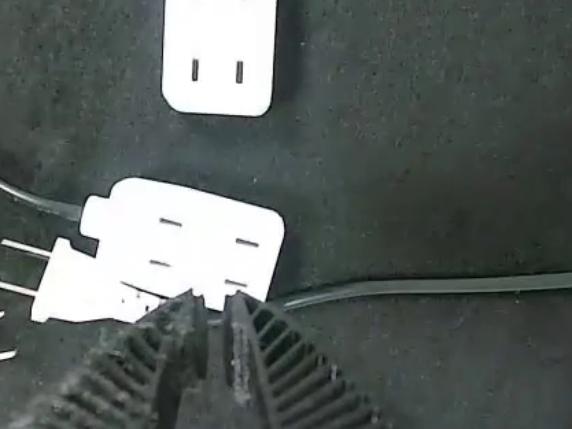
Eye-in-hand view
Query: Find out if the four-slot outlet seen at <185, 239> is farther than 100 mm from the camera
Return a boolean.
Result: True
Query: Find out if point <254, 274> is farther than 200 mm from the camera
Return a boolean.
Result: False
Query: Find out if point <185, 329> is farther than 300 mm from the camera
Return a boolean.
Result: False
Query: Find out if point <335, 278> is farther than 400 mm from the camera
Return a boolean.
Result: False
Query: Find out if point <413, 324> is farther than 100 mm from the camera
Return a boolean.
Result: True
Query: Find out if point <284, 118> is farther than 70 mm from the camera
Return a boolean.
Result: True
